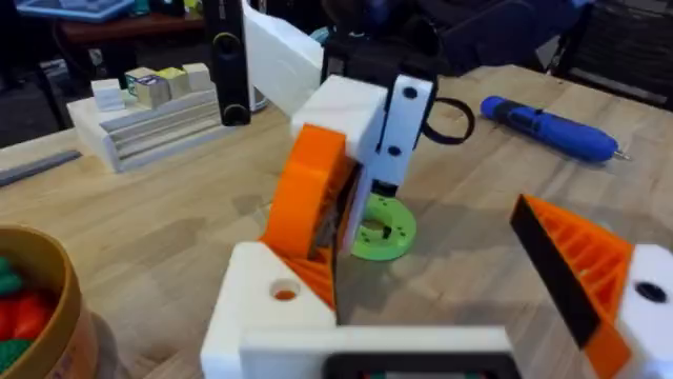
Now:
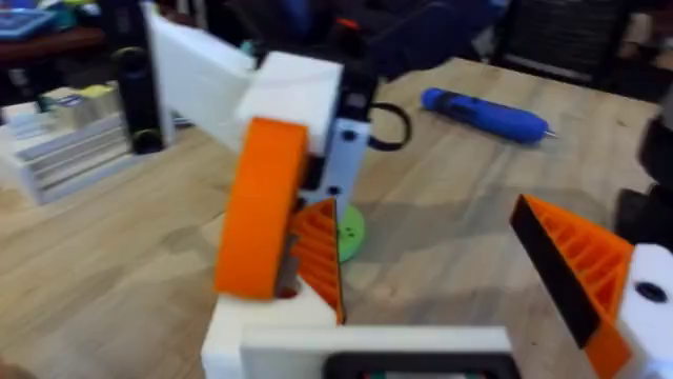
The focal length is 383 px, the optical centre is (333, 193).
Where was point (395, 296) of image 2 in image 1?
[443, 297]
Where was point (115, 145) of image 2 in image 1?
[185, 125]
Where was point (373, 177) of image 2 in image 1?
[427, 179]
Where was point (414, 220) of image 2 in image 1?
[467, 226]
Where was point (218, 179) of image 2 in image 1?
[276, 165]
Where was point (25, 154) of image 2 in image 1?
[108, 125]
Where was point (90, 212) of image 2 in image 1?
[160, 183]
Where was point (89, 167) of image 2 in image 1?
[161, 143]
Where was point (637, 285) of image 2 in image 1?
on the gripper
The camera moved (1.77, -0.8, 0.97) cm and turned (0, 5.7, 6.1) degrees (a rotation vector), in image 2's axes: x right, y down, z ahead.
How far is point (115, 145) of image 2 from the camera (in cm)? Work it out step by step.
In image 1: (185, 125)
Lens distortion: small
Corrected for the turn = (185, 125) rotated by (0, -5.7, -6.1) degrees = (133, 141)
Shift in x = 133 − 115 = 18 px
Pixels from centre = 133 − 333 = -200 px
Depth = (focal length × move right − pixels from centre × move ahead) ÷ shift = (383 × 1.77 − (-200) × 0.97) ÷ 18 = (677.91 − (-194)) ÷ 18 = 871.91 ÷ 18 = 48.4 cm
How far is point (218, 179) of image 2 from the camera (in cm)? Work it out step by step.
In image 1: (276, 165)
Lens distortion: small
Corrected for the turn = (276, 165) rotated by (0, -5.7, -6.1) degrees = (234, 173)
Shift in x = 234 − 218 = 16 px
Pixels from centre = 234 − 333 = -99 px
Depth = (focal length × move right − pixels from centre × move ahead) ÷ shift = (383 × 1.77 − (-99) × 0.97) ÷ 16 = (677.91 − (-96.03)) ÷ 16 = 773.94 ÷ 16 = 48.4 cm
